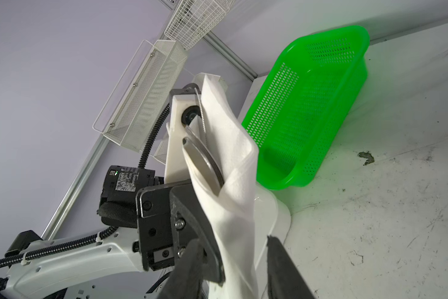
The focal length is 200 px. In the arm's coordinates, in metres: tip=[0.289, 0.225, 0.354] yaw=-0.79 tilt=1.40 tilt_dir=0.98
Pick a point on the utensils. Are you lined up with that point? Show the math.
Utensils: at (204, 160)
Spot straight below the gripper: (241, 252)
Offset right in the picture: about -0.004 m
Offset up in the picture: about 0.042 m
Picture right, in the arm's axes = (cos(yaw), sin(yaw)) = (cos(-0.79), sin(-0.79)) = (0.704, -0.710)
Picture up, in the arm's axes = (-sin(yaw), cos(yaw)) = (0.710, 0.704)
Move = offset right * picture right + offset up * picture up = -0.004 * (0.704, -0.710) + 0.042 * (0.710, 0.704) = (0.027, 0.032) m
Goal = tip + move = (0.289, 0.225) + (0.027, 0.032) = (0.316, 0.257) m
Length of the move = sqrt(0.027^2 + 0.032^2) = 0.042 m
Lined up (within 0.02 m)? 0.042 >= 0.02, so no
